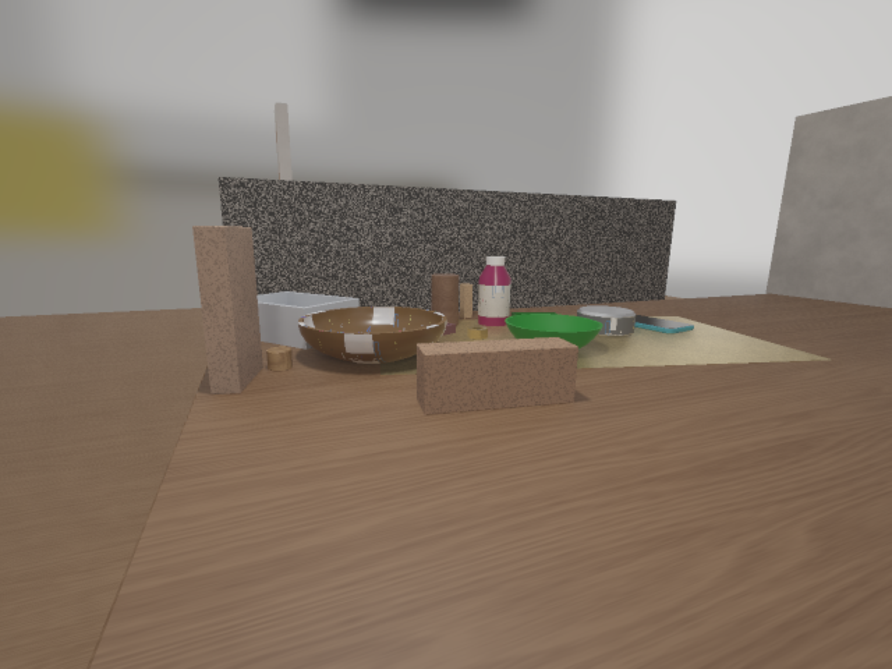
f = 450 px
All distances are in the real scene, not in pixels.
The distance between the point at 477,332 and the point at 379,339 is 20.9 centimeters.
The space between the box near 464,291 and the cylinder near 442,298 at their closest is 4.7 centimeters.
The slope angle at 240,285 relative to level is 90 deg.
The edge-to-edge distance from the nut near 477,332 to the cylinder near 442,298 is 6.2 centimeters.
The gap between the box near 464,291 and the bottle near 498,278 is 3.3 centimeters.
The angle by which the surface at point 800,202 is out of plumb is 0 deg.
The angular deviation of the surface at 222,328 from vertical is 0 deg.
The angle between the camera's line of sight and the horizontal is 13 deg.
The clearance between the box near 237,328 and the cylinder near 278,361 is 0.5 centimeters.
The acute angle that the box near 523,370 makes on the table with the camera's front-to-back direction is 76 deg.
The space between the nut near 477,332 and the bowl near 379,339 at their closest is 7.0 centimeters.
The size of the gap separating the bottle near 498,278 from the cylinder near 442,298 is 3.5 centimeters.
